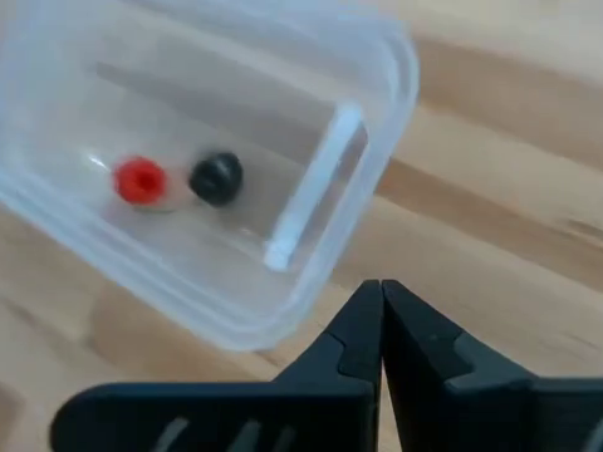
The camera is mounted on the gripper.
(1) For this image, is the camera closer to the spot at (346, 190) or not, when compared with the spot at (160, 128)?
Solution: yes
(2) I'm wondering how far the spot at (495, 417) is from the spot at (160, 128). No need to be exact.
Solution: Roughly 22 centimetres.
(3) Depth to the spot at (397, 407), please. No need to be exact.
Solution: Around 9 centimetres.
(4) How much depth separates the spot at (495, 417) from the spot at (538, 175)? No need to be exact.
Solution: About 12 centimetres.
